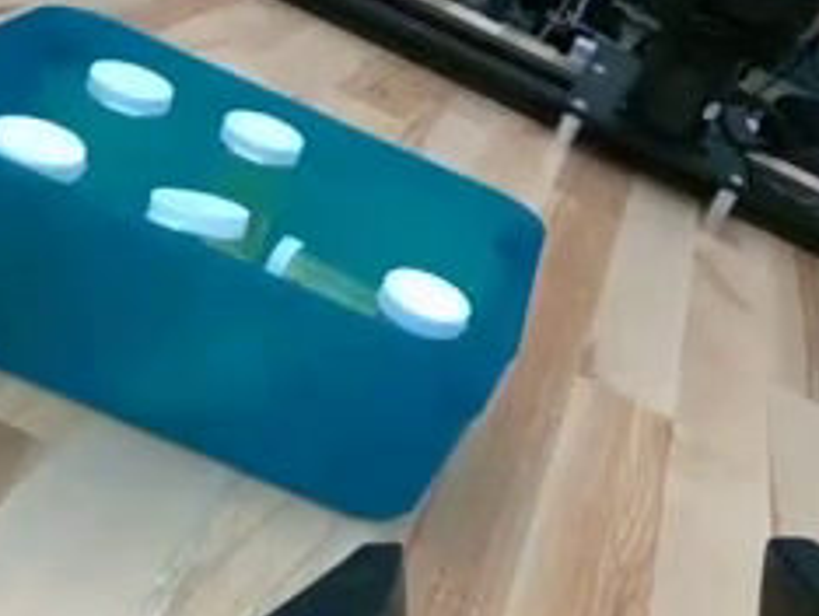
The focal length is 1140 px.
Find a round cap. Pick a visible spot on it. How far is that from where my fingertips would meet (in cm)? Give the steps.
Where the fingertips would meet: at (601, 593), depth: about 11.0 cm
Round cap: at (428, 309), depth: about 32.8 cm
Ahead = object depth - fingertip depth = 32.8 - 11.0 = 21.8 cm
Right of the fingertips: about -3.0 cm
Down from the fingertips: about -4.4 cm
Straight-line distance = sqrt(ahead^2 + right^2 + down^2) = sqrt(21.8^2 + (-3.0)^2 + (-4.4)^2) = 22.4 cm
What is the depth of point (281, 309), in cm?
30.0
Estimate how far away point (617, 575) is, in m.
0.372
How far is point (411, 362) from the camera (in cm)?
30.4
